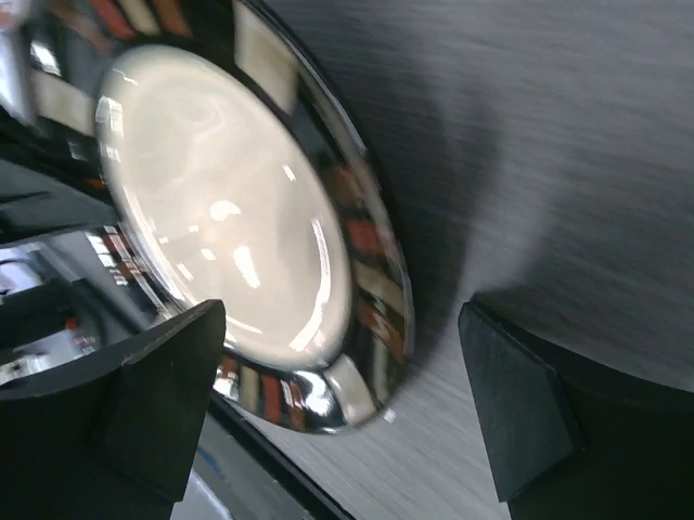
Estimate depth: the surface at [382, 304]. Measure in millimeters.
About 153 mm from the camera.
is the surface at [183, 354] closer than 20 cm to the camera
yes
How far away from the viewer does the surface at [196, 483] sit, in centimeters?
42.4 cm.
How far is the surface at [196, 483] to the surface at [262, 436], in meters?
roughly 0.179 m
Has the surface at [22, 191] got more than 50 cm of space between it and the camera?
no
